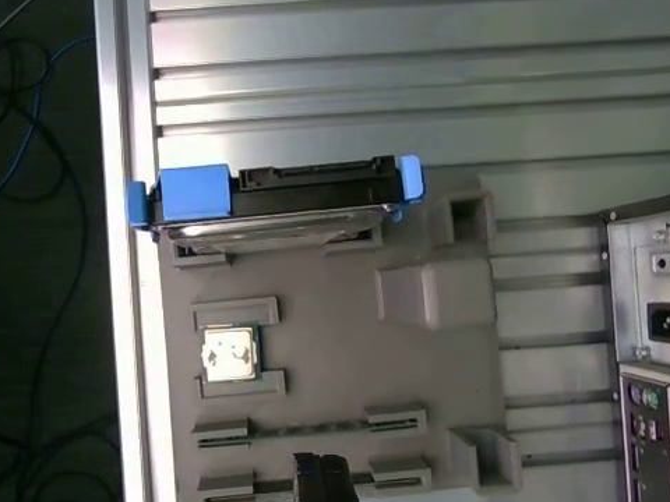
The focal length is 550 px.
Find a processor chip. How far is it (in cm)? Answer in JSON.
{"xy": [231, 354], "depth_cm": 34.9}
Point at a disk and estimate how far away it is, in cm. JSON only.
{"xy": [275, 209], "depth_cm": 21.7}
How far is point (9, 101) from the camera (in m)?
1.177
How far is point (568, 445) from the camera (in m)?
0.367
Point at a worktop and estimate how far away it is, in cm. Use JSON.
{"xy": [387, 52], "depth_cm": 37.4}
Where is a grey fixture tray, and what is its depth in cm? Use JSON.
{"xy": [443, 388], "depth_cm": 36.1}
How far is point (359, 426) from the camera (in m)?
0.351
